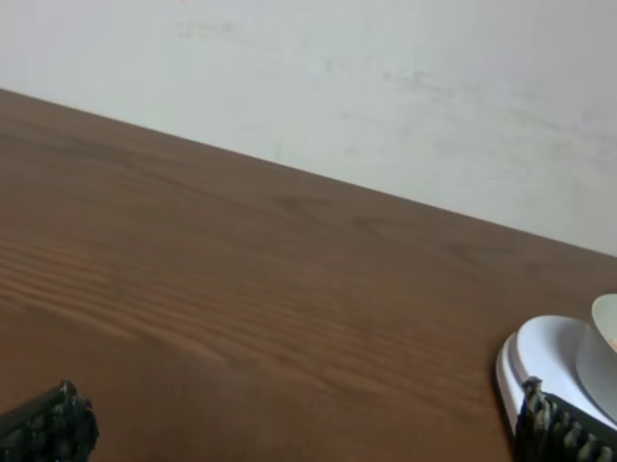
**Lateral offset direction of the white scale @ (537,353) relative to the TCP: left or right?**
right

**Along the gripper's forward direction, how far do the fingertips have left to the white scale?**
Approximately 0.201 m.

